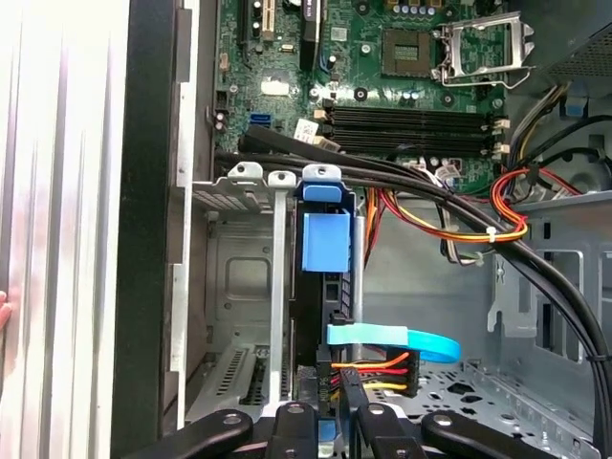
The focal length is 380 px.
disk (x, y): (331, 287)
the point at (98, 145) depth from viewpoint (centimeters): 32.1
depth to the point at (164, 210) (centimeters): 15.1
